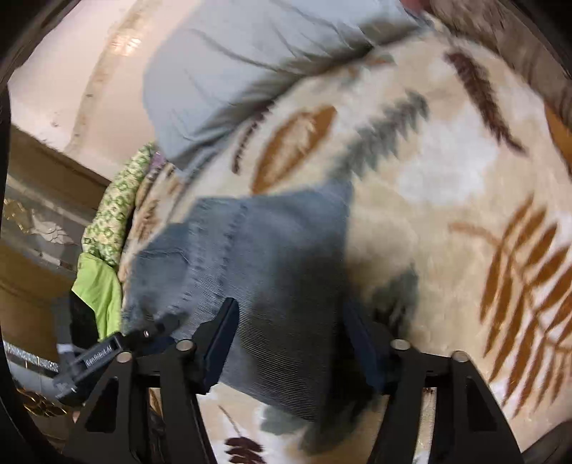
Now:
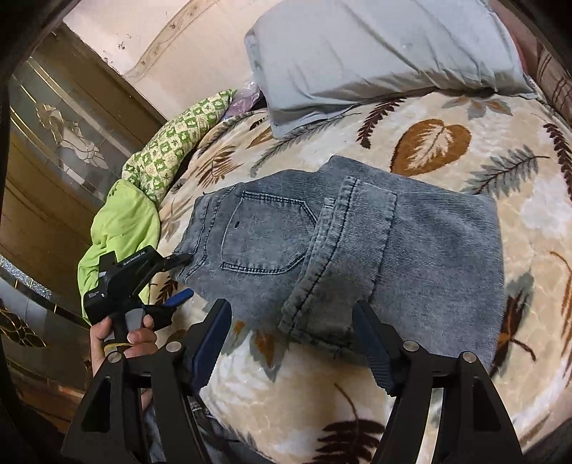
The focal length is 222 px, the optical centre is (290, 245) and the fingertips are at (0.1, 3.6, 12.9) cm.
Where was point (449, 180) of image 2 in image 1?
[301, 179]
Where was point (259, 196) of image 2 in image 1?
[153, 254]
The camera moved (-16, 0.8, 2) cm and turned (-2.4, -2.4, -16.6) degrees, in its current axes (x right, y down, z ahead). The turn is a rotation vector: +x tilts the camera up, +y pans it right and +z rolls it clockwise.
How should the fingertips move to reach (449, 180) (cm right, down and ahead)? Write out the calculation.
Same point in image 1: (301, 179)
Lens distortion: too large to triangulate
Depth ≈ 22.5 cm
Right of the camera ≈ 20.7 cm
Down from the camera ≈ -8.5 cm
Offset = (right, down, depth) - fingertips = (20.7, -8.5, 22.5) - (0.1, 3.6, 12.9) = (20.6, -12.1, 9.6) cm
Would the fingertips close on that exact spot? no
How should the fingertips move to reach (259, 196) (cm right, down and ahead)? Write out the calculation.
Same point in image 1: (153, 254)
Lens distortion: too large to triangulate
Depth ≈ 30.2 cm
Right of the camera ≈ -4.4 cm
Down from the camera ≈ -6.8 cm
Offset = (right, down, depth) - fingertips = (-4.4, -6.8, 30.2) - (0.1, 3.6, 12.9) = (-4.5, -10.4, 17.3) cm
Would the fingertips close on that exact spot? no
